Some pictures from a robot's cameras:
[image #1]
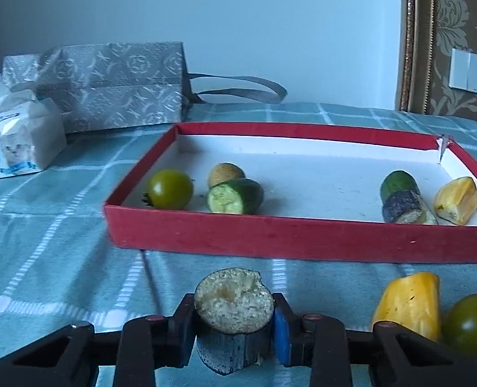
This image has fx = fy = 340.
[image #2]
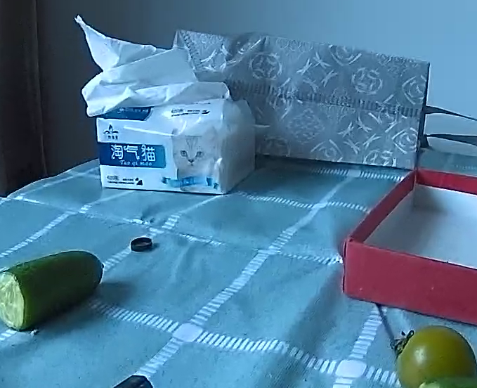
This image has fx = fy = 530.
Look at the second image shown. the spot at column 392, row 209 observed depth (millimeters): 372
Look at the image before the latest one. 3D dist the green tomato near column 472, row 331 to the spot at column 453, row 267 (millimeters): 84
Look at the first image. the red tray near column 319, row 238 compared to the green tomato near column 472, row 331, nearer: green tomato
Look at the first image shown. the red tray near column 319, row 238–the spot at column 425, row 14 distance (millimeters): 629
